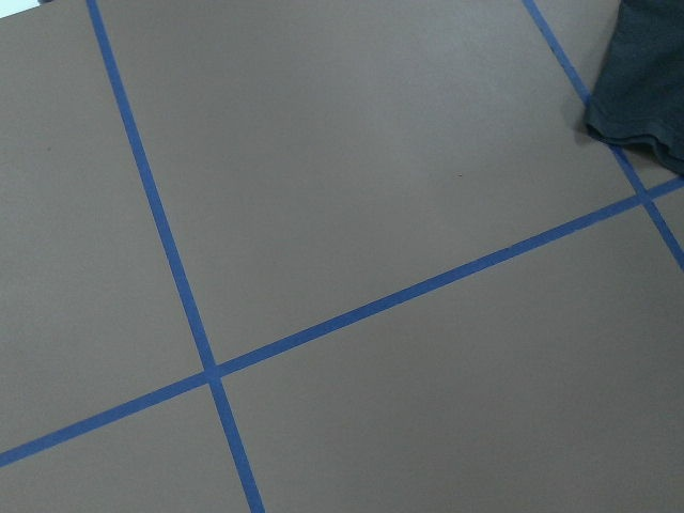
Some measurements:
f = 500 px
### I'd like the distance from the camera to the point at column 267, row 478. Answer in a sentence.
The point at column 267, row 478 sits 15.0 in from the camera.

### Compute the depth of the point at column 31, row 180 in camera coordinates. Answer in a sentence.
The depth of the point at column 31, row 180 is 17.3 in.

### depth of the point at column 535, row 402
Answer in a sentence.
The range from the camera to the point at column 535, row 402 is 15.6 in.

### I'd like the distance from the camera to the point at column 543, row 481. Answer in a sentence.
From the viewpoint of this photo, the point at column 543, row 481 is 15.0 in away.

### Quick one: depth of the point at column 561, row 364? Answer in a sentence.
Judging by eye, the point at column 561, row 364 is 15.9 in from the camera.

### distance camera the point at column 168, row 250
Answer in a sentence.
The camera is separated from the point at column 168, row 250 by 16.7 in.

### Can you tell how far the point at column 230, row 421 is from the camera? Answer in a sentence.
The point at column 230, row 421 has a depth from the camera of 15.4 in.

